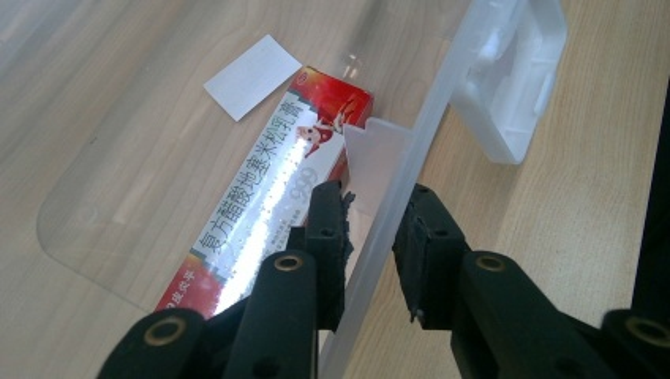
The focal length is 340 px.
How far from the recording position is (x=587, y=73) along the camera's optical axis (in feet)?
0.656

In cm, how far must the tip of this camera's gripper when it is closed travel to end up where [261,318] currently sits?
6.1

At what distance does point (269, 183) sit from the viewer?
0.545 ft

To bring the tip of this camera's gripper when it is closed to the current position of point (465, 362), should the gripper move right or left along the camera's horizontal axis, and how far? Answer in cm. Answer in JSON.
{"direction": "right", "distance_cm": 1.7}

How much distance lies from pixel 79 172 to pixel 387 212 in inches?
7.71

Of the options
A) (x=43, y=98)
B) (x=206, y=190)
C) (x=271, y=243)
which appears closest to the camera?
(x=271, y=243)

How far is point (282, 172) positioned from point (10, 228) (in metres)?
0.161

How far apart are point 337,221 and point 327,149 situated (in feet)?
0.290

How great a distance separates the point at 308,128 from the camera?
0.564 ft

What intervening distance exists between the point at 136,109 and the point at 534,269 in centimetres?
24.0

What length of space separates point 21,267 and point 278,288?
20.0cm

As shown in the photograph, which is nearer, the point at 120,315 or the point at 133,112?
the point at 120,315

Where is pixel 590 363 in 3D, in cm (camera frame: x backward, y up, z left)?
(-4.7, -2.4, -3.6)

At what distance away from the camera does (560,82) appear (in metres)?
0.199

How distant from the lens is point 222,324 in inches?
2.56

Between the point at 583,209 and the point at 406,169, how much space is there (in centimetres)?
14.5

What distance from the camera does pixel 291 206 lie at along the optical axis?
0.163 metres

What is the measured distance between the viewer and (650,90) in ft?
0.637

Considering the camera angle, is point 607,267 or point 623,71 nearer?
point 607,267

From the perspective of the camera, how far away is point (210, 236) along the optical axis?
0.162 metres

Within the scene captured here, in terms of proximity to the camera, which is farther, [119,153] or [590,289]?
[119,153]

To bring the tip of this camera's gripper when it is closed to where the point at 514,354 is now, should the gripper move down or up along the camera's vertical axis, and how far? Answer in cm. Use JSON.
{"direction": "down", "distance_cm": 1.7}

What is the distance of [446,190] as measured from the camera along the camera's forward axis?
0.184 metres

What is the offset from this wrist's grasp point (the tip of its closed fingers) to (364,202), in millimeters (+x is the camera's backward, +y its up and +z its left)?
(-65, 1, -5)

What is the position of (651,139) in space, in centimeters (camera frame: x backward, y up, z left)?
(-18.6, 2.7, -17.3)

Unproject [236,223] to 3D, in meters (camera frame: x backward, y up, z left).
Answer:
(-0.162, -0.016, 0.047)

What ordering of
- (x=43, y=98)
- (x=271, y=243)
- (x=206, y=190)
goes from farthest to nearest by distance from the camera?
(x=43, y=98)
(x=206, y=190)
(x=271, y=243)
